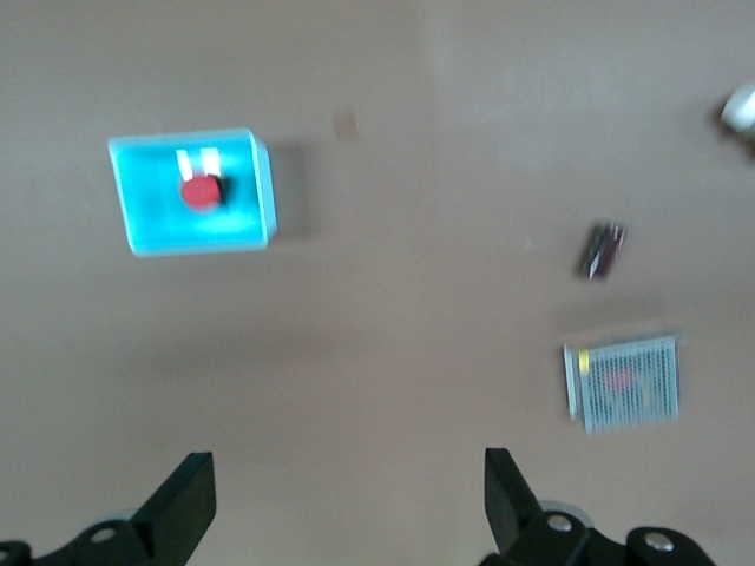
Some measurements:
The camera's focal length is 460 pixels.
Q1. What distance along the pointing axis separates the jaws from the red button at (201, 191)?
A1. 294mm

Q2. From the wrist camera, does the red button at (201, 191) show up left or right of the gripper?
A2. left

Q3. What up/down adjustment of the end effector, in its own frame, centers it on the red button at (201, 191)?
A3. up by 131mm

